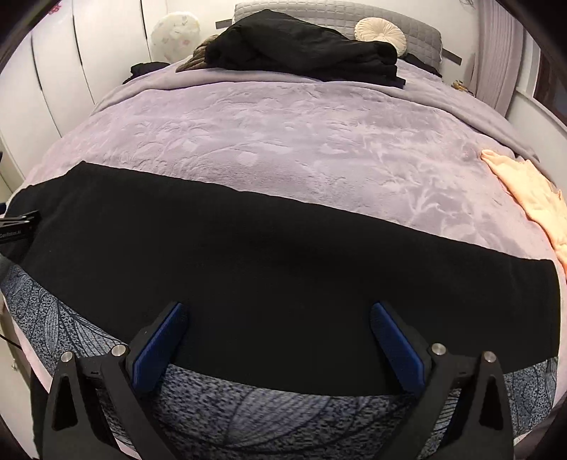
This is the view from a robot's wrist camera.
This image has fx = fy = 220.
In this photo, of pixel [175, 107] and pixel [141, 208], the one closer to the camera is pixel [141, 208].
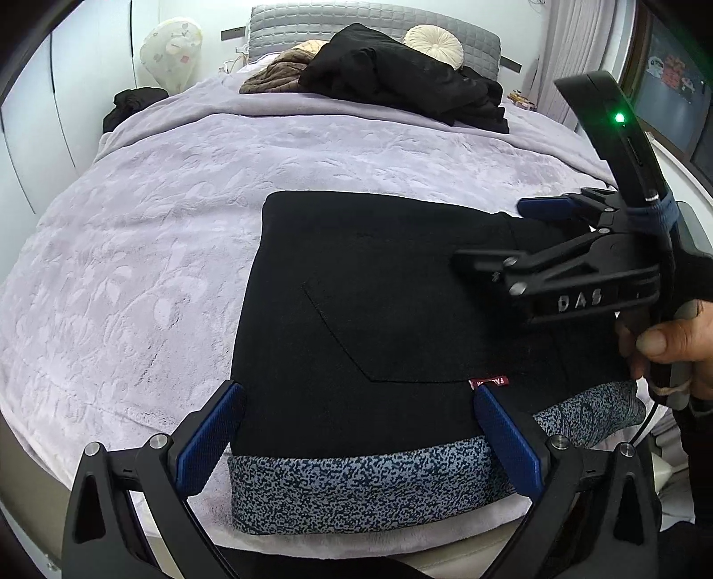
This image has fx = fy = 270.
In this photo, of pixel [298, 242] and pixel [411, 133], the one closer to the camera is pixel [298, 242].
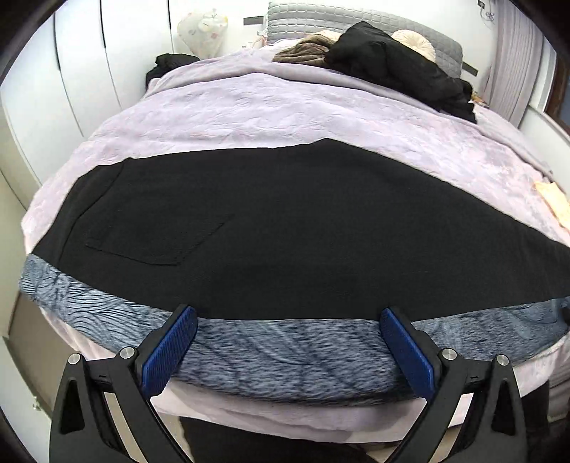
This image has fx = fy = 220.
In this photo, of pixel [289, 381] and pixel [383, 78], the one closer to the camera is pixel [289, 381].
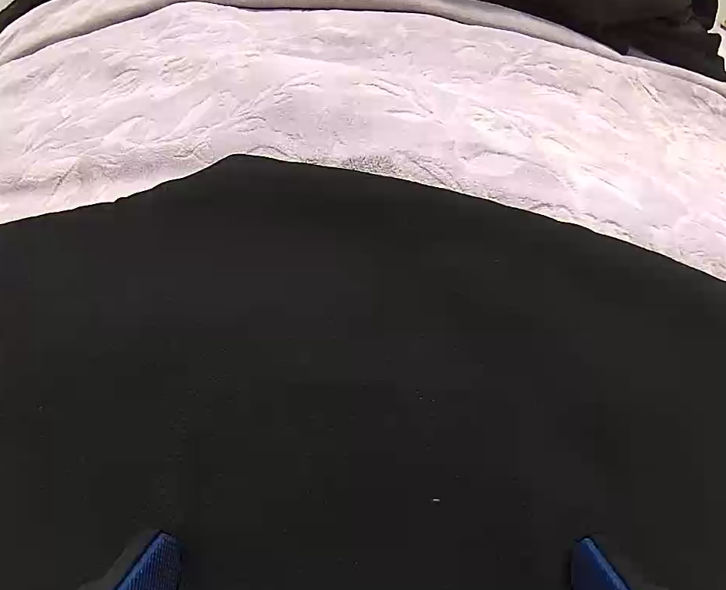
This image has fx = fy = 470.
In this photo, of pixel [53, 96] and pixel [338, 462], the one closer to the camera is pixel [338, 462].
